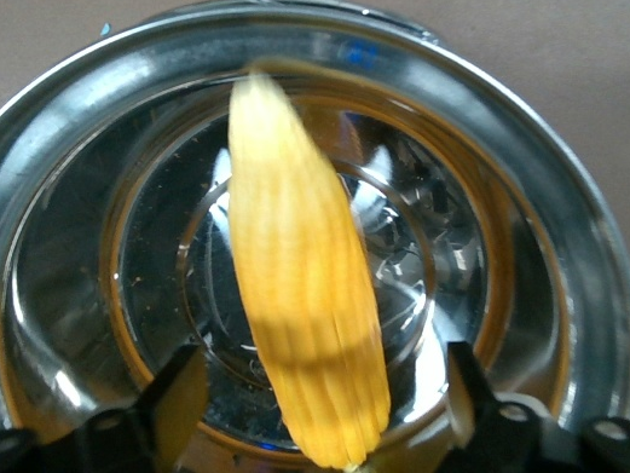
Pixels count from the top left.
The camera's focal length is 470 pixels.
> Say the move that gets the fingers lined up with the corn.
(1) left: 1.0 centimeters, then up: 3.8 centimeters (2) left: 1.0 centimeters, then down: 3.8 centimeters
(1)
